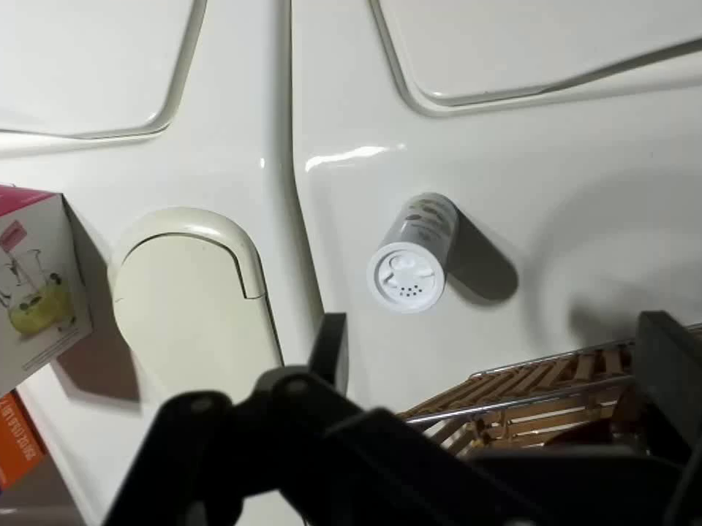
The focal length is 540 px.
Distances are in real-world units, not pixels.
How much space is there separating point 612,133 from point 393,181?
0.136 meters

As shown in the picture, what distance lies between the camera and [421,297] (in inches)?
10.88

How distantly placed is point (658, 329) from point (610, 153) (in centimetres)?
20.1

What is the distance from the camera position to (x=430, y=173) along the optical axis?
1.130 feet

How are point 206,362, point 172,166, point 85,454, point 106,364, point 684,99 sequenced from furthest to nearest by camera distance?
point 85,454, point 106,364, point 206,362, point 172,166, point 684,99

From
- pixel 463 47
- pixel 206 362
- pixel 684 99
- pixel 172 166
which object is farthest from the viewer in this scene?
pixel 206 362

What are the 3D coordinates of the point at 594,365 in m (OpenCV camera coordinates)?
(0.150, 0.063, 0.320)

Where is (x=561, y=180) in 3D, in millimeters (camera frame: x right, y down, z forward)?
(130, -51, 321)

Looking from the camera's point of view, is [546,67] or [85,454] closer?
[546,67]

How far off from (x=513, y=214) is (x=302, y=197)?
14.4 cm

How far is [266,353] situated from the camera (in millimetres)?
419

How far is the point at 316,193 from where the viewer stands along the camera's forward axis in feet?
1.224

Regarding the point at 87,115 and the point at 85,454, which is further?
the point at 85,454

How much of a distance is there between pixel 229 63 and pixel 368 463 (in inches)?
13.59

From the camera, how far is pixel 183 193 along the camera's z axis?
0.397 metres

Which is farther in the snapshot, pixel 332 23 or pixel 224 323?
pixel 224 323

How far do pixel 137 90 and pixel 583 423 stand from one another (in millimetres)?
399

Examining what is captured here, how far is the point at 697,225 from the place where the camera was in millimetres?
308

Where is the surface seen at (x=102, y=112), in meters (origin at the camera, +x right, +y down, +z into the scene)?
(-0.179, -0.109, 0.404)

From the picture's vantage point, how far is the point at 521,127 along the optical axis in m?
0.319

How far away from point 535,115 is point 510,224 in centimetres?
7.0

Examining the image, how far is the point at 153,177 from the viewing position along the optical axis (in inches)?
15.79

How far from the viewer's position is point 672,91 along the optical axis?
28.9 cm
